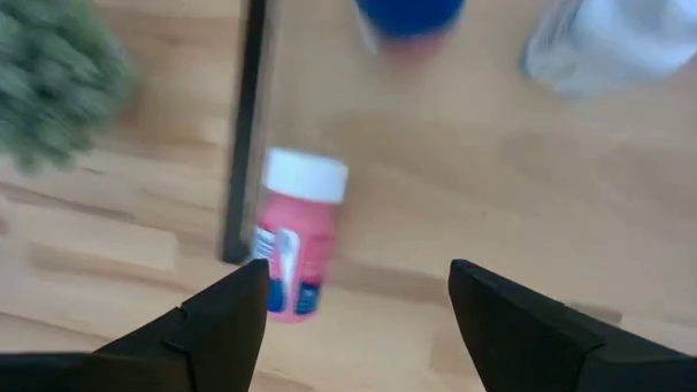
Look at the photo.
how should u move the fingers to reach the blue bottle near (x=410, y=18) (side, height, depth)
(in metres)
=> Should be 0.016 m right, 0.071 m up and 0.036 m forward.
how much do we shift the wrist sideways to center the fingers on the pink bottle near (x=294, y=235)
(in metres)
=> Approximately 0.025 m left.
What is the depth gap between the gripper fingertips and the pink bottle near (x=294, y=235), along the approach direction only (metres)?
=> Approx. 0.057 m.
